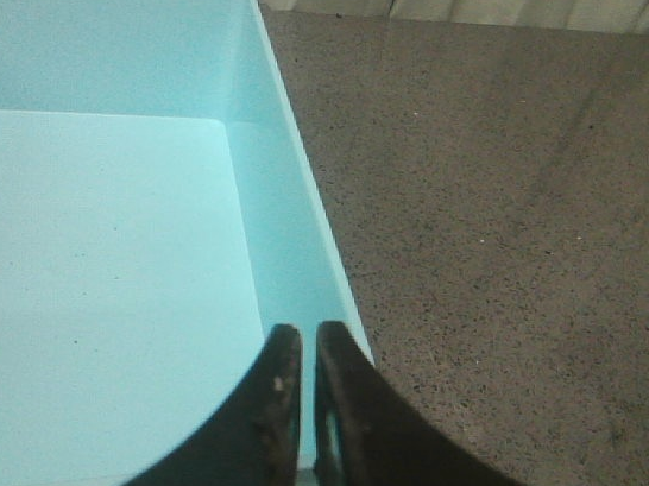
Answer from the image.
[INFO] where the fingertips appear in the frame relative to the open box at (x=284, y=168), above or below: Below.
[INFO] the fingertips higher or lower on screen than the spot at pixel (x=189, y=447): Higher.
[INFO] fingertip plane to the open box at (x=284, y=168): 7 inches.
